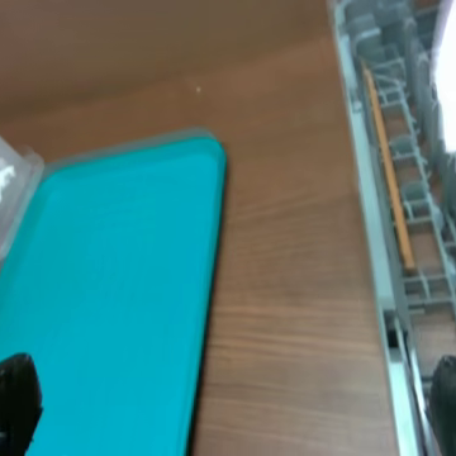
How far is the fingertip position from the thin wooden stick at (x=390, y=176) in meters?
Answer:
Roughly 0.308 meters.
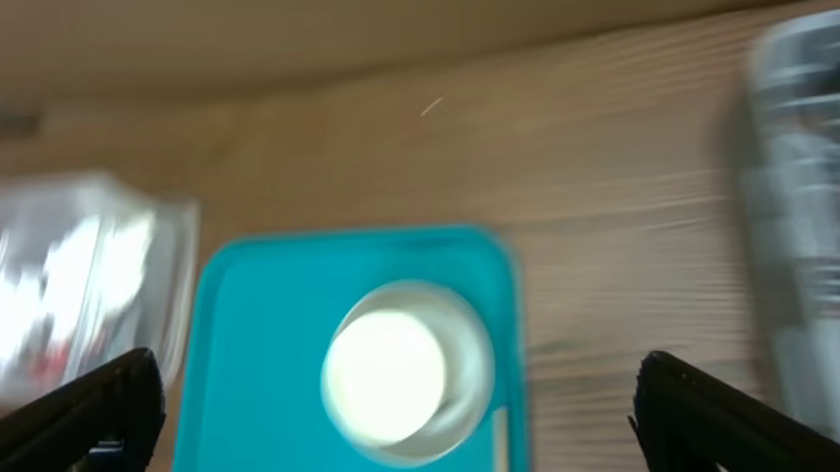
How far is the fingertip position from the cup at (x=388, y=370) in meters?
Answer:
Roughly 0.232 meters.
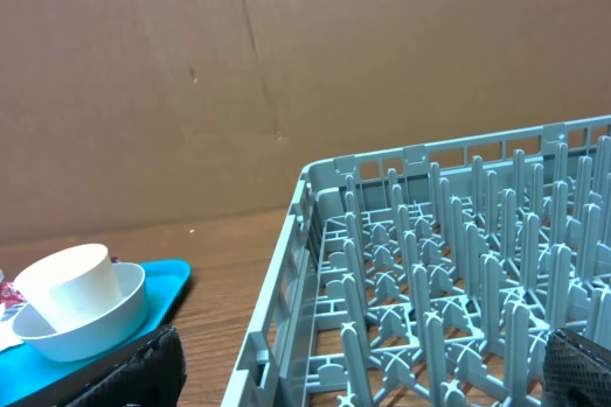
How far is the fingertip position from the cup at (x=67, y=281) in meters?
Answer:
Roughly 0.371 meters.
